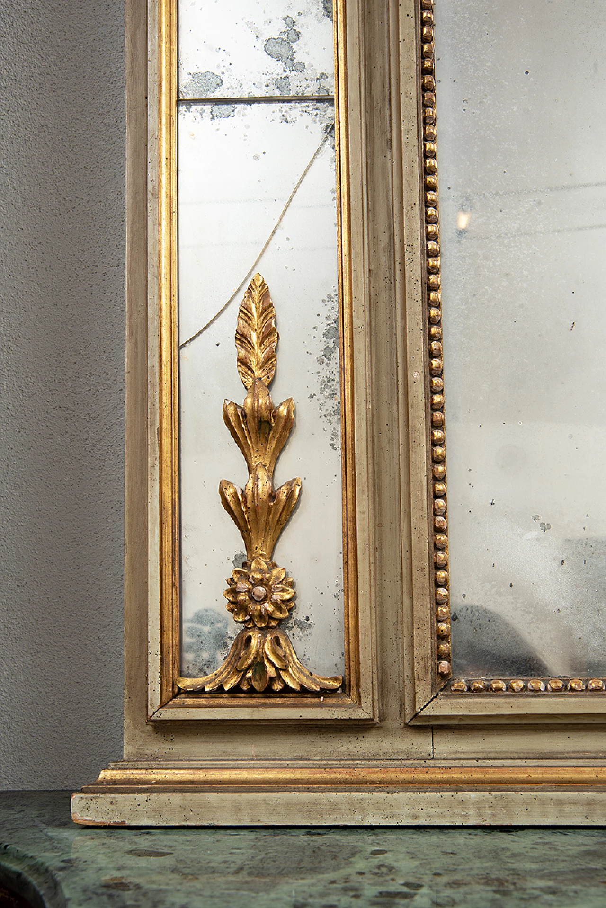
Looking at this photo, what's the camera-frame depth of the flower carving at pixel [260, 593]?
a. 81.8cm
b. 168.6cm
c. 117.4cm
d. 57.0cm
a
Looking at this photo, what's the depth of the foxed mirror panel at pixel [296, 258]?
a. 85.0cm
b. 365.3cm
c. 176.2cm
a
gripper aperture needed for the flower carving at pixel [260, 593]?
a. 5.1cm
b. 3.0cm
a
